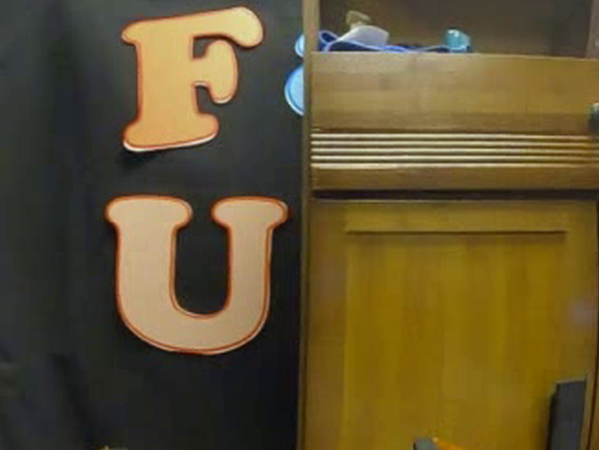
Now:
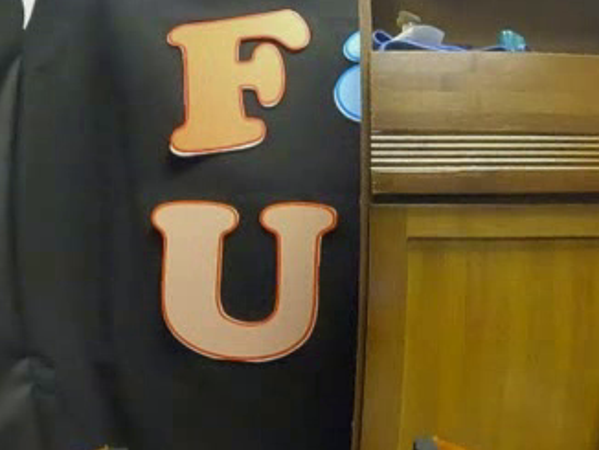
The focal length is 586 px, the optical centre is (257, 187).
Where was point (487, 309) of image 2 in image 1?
[425, 300]
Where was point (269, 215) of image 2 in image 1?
[221, 210]
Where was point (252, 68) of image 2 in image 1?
[205, 65]
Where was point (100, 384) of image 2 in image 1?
[57, 377]
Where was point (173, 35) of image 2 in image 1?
[128, 32]
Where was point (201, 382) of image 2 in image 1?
[150, 373]
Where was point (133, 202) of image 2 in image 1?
[87, 198]
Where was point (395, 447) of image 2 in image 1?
[339, 436]
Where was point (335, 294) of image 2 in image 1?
[284, 287]
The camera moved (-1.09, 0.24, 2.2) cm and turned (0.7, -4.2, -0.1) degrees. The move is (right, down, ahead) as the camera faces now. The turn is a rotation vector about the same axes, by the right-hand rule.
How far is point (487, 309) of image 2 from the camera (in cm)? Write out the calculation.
Match in image 1: (425, 300)
Lens distortion: too large to triangulate
Estimated depth ~ 46.6 cm
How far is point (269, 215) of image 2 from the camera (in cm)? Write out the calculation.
Match in image 1: (221, 210)
Lens distortion: small
Without the rotation = (221, 210) rotated by (-0.7, 4.2, 0.1) degrees = (264, 217)
Disparity in x = 264 - 269 = -5 px, too small to triangulate
Estimated depth ~ 99.8 cm
